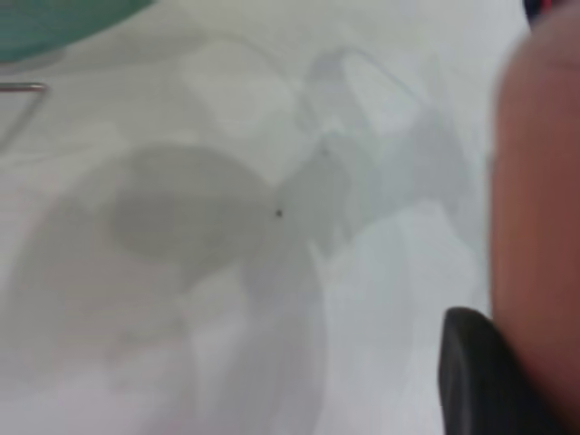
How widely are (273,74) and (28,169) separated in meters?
0.083

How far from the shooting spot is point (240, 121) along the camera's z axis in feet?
0.581

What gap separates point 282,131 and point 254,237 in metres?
0.038

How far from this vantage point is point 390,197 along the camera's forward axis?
8.40 inches

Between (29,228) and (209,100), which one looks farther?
(209,100)

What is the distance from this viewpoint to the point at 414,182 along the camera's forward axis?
22.2 cm

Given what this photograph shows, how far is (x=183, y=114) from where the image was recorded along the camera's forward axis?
0.546ft

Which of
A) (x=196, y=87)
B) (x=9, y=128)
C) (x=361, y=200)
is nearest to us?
(x=9, y=128)

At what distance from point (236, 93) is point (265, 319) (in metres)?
0.073

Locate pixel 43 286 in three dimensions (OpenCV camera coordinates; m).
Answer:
(-0.064, 0.016, 0.142)

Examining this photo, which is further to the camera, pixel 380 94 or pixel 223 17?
pixel 380 94

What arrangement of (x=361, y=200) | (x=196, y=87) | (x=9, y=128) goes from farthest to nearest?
1. (x=361, y=200)
2. (x=196, y=87)
3. (x=9, y=128)

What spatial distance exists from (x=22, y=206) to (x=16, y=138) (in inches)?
0.67

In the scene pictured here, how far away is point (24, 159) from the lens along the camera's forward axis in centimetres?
14.1

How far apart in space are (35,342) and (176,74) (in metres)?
0.084

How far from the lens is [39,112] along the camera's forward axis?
5.71 inches

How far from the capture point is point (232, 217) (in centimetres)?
17.3

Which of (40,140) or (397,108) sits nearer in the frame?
(40,140)

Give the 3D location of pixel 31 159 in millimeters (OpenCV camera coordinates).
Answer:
(-67, -17, 142)

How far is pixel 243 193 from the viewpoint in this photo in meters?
0.175

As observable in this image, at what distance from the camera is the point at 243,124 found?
0.177 metres

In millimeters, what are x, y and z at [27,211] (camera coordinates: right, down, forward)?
(-67, -3, 140)
